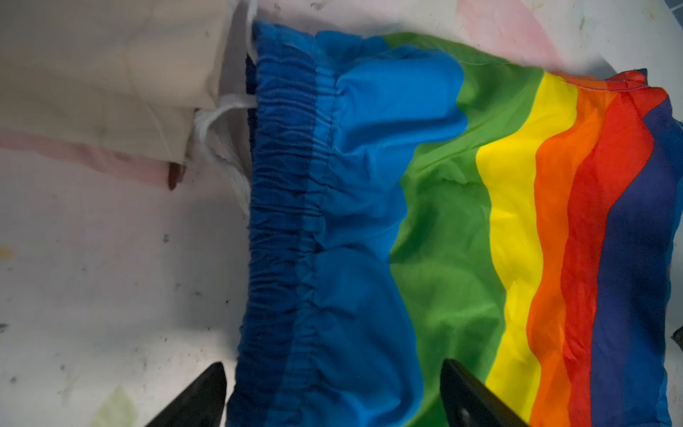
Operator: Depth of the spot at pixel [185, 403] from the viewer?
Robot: The distance from the camera to the spot at pixel [185, 403] is 7.0 cm.
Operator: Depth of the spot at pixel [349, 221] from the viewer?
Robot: The distance from the camera to the spot at pixel [349, 221] is 10.7 cm.
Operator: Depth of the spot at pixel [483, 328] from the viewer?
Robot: The distance from the camera to the spot at pixel [483, 328] is 15.1 cm.
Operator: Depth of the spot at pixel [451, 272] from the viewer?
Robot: The distance from the camera to the spot at pixel [451, 272] is 14.4 cm.
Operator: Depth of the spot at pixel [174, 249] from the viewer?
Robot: The distance from the camera to the spot at pixel [174, 249] is 10.9 cm.
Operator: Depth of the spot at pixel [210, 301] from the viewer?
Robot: The distance from the camera to the spot at pixel [210, 301] is 11.5 cm.
